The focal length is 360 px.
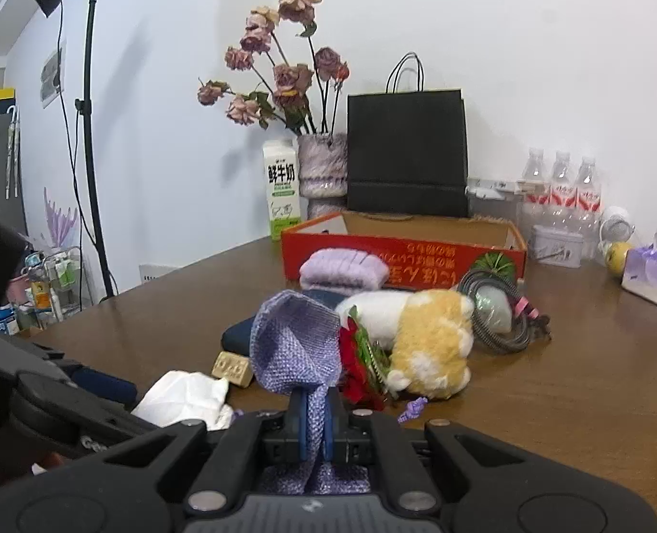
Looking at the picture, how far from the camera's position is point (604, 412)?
195 mm

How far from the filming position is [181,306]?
436 mm

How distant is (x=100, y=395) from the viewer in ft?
0.682

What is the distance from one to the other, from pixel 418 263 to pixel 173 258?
1.066 metres

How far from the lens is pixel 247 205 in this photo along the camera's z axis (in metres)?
1.041

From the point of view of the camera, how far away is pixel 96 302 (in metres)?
1.624

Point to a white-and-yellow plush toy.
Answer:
(428, 345)

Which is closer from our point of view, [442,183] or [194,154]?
[442,183]

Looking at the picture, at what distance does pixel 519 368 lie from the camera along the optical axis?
0.877 ft

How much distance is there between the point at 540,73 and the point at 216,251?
1070 mm

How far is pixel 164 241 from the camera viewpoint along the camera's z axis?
1.245 m

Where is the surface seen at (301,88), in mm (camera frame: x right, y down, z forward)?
(-52, -371, 671)

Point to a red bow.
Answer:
(358,365)

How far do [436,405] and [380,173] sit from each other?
1.917 ft

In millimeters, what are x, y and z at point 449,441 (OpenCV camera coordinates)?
(29, 41, 73)

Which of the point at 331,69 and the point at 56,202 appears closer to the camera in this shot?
the point at 331,69

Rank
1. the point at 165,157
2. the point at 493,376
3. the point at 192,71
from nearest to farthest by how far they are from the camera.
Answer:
1. the point at 493,376
2. the point at 192,71
3. the point at 165,157

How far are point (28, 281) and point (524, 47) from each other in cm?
245.3

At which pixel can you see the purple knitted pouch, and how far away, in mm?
(296,348), 143 mm

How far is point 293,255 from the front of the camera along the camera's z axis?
0.498 metres
